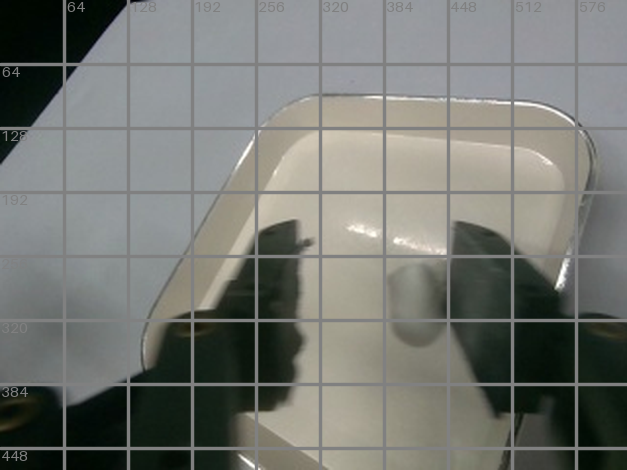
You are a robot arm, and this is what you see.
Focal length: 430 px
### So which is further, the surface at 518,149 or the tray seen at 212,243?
The tray seen at 212,243, it's more distant.

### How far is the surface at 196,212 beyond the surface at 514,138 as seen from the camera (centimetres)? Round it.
My estimate is 8cm.

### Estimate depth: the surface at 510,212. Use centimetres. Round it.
Roughly 15cm.

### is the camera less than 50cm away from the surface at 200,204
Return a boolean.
True

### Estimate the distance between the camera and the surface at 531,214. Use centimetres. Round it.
The surface at 531,214 sits about 15cm away.

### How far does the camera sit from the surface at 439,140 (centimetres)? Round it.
18cm, roughly.

